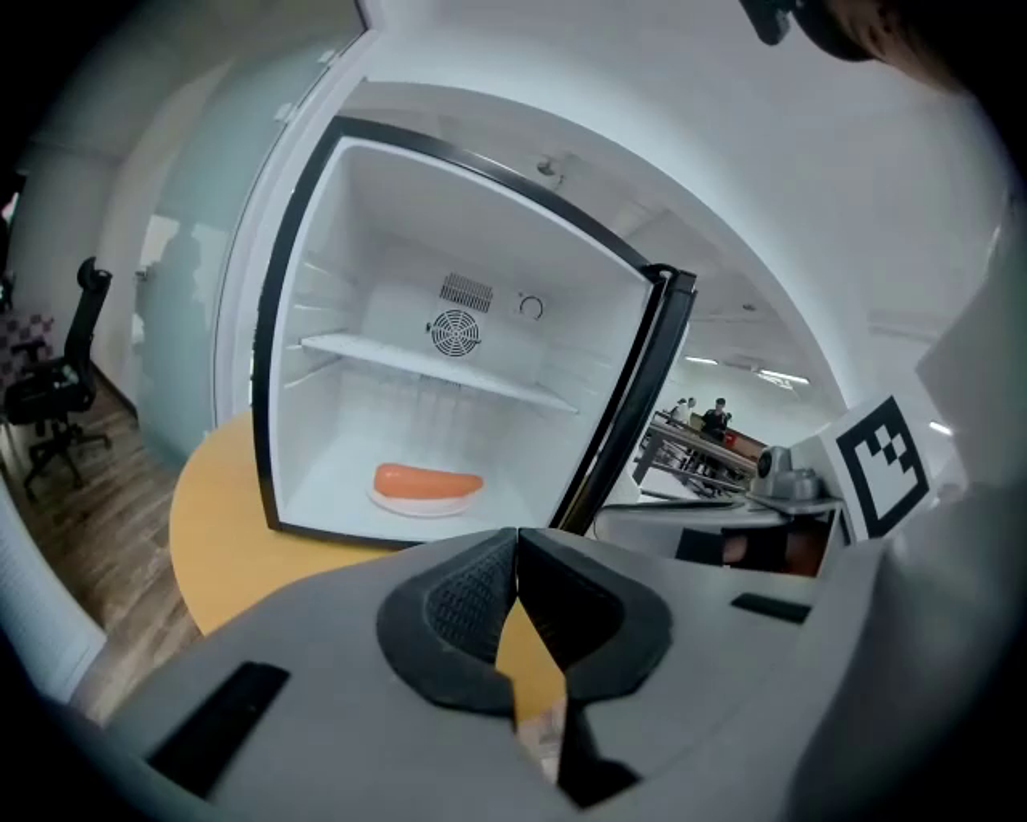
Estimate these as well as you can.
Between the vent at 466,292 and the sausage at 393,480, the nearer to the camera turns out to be the sausage.
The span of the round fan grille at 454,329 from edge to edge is 3.3 inches.
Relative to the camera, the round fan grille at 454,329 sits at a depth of 16.2 inches.
